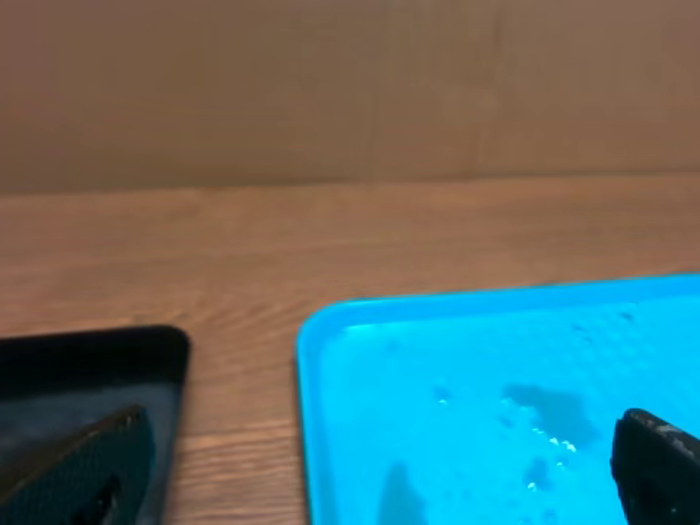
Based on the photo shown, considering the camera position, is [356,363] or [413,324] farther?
[413,324]

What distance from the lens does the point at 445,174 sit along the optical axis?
2.087 ft

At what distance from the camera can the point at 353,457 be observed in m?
0.27

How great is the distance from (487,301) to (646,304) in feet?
0.49

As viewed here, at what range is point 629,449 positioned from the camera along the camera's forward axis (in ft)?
0.28

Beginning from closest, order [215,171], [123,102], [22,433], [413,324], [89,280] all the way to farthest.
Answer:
1. [22,433]
2. [413,324]
3. [89,280]
4. [123,102]
5. [215,171]

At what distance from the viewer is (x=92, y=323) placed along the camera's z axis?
37.0 centimetres

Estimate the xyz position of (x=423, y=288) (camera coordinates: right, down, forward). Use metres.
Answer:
(0.065, 0.022, 0.414)

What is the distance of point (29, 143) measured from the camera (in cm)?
54.7

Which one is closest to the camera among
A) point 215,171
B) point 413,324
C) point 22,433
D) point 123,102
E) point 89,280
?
point 22,433

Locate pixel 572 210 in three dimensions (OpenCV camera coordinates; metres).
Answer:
(0.270, -0.063, 0.555)

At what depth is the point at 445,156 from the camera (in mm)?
621

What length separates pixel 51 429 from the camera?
0.28 metres

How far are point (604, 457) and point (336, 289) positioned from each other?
235 millimetres

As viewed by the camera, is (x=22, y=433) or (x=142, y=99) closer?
(x=22, y=433)

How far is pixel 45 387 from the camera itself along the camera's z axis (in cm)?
30.1

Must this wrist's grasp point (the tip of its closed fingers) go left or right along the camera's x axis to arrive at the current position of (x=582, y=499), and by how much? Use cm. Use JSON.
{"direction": "right", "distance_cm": 11.9}

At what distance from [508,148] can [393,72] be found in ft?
0.63

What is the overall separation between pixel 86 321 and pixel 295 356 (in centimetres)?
16.4

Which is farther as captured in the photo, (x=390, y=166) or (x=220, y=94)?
(x=390, y=166)

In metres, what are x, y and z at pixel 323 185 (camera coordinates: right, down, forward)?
(-0.032, -0.096, 0.598)

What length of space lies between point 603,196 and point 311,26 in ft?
1.37

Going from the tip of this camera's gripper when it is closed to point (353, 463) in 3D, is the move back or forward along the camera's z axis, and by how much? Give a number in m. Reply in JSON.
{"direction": "forward", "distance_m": 0.169}

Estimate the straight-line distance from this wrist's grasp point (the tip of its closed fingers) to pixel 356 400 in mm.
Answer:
215

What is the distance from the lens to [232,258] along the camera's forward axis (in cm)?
45.0

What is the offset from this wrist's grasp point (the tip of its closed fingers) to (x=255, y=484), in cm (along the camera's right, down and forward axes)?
(-5.6, 8.5, 16.2)

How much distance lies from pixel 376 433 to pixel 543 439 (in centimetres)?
10.0
